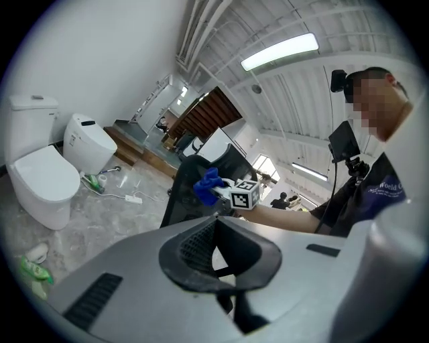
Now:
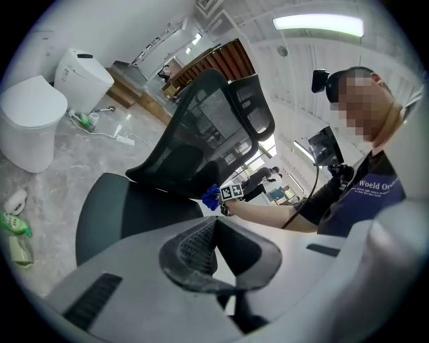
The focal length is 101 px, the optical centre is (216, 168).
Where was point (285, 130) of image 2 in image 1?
[281, 155]
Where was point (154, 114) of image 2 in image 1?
[157, 168]
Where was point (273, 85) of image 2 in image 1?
[257, 119]
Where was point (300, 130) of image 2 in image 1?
[295, 152]
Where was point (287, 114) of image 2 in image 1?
[277, 140]
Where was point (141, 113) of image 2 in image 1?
[144, 169]
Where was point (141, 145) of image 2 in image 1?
[148, 202]
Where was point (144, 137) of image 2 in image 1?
[150, 193]
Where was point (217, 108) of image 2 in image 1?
hidden
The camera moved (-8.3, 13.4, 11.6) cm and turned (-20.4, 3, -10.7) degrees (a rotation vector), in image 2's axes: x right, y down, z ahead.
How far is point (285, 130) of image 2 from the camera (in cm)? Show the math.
In image 1: (281, 155)
Lens distortion: too large to triangulate
Estimated depth ~ 333.1 cm
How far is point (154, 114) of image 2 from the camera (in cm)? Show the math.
In image 1: (157, 168)
Lens distortion: too large to triangulate
Estimated depth ~ 187.5 cm
